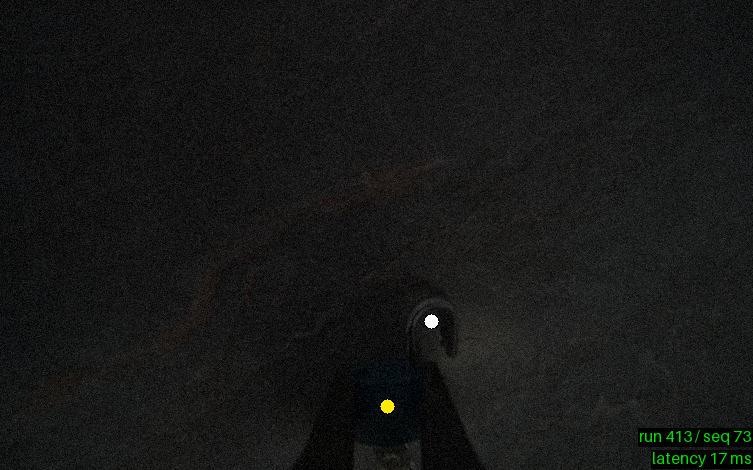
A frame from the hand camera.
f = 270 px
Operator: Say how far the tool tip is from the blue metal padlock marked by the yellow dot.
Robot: 0.01 m.
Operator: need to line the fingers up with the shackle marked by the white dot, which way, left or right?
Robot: Right.
